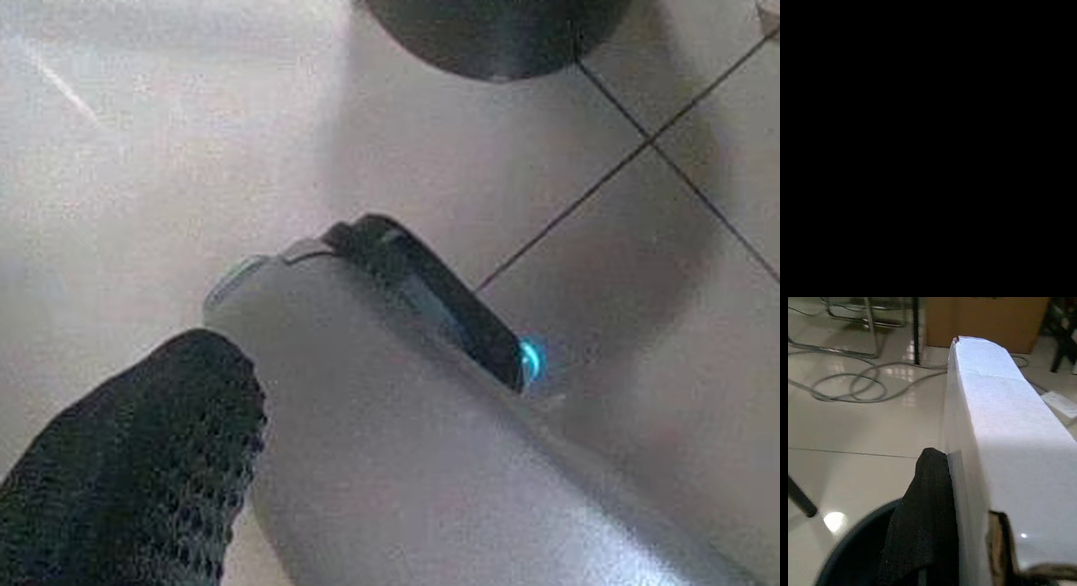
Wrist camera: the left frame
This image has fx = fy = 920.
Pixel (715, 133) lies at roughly 0.61 metres from the camera.
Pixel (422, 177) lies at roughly 0.61 metres from the camera.
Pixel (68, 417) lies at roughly 0.08 metres from the camera.
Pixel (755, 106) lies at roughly 0.61 metres from the camera.
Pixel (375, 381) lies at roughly 0.18 metres from the camera.
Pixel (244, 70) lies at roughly 0.62 metres from the camera.
